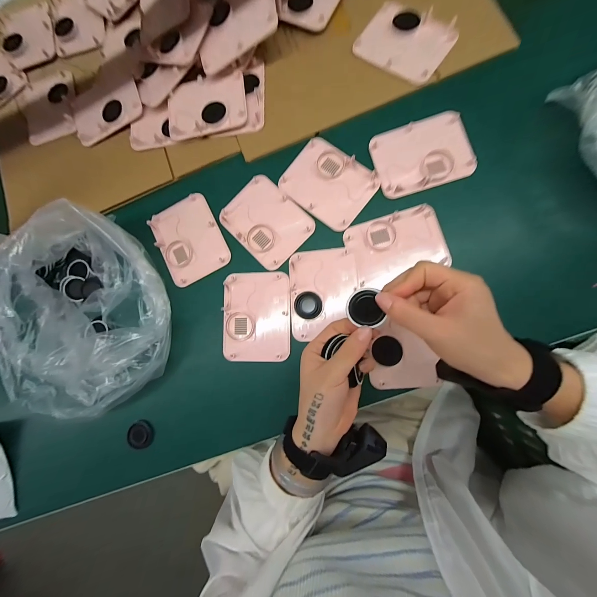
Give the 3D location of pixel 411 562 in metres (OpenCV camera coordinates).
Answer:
(0.094, 0.220, 0.211)

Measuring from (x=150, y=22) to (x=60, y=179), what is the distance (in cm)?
30.1

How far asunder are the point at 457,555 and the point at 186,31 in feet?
2.273

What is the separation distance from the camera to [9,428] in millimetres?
403

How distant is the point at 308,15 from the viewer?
385mm

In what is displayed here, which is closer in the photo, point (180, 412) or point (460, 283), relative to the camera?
point (460, 283)

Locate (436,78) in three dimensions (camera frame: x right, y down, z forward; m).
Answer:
(0.198, -0.315, 0.364)

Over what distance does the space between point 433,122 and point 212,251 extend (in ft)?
1.196

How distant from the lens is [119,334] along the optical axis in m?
0.344

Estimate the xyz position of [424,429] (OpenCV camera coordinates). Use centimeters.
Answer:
(20.1, 20.9, 40.6)

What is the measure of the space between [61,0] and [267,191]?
0.553 m

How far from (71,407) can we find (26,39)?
2.176 ft

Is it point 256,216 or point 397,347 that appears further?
point 256,216

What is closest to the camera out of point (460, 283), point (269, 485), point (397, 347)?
point (460, 283)

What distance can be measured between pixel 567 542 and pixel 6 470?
70.4cm

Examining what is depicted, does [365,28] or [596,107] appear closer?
[596,107]

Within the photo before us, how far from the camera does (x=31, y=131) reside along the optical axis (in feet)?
1.499

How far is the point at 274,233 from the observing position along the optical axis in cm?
37.5

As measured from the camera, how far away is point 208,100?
0.388 meters

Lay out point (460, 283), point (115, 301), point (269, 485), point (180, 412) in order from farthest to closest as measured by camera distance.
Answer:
point (180, 412) → point (115, 301) → point (269, 485) → point (460, 283)

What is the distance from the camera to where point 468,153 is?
34.5 cm

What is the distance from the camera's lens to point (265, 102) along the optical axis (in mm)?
392

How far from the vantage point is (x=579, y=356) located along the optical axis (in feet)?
0.676
